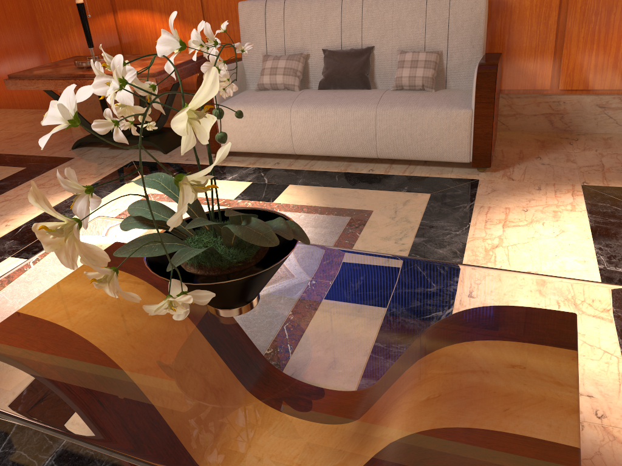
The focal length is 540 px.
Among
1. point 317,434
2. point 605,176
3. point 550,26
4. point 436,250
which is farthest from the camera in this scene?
point 550,26

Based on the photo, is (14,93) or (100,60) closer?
(100,60)

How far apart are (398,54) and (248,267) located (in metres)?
2.46

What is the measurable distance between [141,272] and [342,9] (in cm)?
248

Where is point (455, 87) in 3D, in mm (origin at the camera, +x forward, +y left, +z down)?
(3226, -868, -743)

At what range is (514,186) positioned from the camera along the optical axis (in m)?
2.82

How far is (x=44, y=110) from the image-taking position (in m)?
5.36

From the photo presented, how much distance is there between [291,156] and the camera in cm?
353

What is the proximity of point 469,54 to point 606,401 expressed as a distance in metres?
2.62

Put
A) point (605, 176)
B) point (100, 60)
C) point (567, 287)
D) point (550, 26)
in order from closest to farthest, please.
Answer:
point (567, 287) < point (605, 176) < point (550, 26) < point (100, 60)

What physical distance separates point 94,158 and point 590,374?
359 centimetres

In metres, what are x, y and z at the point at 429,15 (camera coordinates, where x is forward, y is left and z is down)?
(3.16, -0.70, -1.15)

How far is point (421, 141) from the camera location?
3.02 metres

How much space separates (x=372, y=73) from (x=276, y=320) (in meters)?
2.52

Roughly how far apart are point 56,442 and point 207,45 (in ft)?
3.89

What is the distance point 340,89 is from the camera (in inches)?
133

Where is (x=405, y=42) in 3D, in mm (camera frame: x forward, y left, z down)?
(3246, -570, -1018)

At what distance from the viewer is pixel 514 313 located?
1109mm

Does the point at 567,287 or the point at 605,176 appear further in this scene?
the point at 605,176

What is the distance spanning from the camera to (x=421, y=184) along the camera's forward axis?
9.64 feet

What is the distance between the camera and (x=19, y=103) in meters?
5.46

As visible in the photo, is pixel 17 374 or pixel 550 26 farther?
pixel 550 26

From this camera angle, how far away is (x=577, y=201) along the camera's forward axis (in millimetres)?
2601
